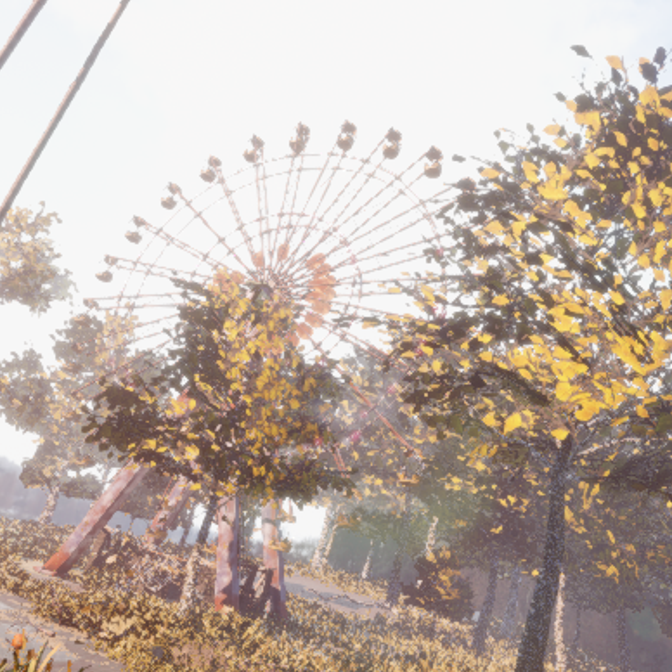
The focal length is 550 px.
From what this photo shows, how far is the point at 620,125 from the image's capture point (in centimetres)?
2755

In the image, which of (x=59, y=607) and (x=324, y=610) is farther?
(x=324, y=610)

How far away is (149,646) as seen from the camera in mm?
24667

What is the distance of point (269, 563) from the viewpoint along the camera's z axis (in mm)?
44328

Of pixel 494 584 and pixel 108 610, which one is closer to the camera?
pixel 108 610

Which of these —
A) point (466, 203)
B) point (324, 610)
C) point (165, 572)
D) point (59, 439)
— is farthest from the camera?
point (59, 439)

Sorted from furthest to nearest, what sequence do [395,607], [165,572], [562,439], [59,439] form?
[59,439] > [395,607] > [165,572] > [562,439]

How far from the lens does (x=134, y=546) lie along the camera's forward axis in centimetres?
4386

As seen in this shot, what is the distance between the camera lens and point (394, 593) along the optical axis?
69.2 metres

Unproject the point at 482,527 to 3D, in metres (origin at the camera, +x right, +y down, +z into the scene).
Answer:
(15.66, 20.47, 58.37)

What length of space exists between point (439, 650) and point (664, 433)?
30104 millimetres

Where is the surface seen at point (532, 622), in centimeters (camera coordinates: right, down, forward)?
(896, 1306, 2474)

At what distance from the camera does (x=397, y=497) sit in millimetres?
78391

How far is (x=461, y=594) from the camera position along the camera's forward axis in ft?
168

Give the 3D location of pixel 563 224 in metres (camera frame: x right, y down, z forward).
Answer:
(8.49, -4.13, 20.56)

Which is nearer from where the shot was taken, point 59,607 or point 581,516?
point 59,607

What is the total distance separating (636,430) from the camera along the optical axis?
956 inches

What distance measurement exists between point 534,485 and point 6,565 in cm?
4236

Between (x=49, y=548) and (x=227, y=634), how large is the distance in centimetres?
4035

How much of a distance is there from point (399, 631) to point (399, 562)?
15571 mm

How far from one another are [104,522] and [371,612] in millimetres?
34212

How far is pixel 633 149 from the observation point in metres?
27.8

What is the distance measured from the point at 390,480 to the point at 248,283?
1357 inches
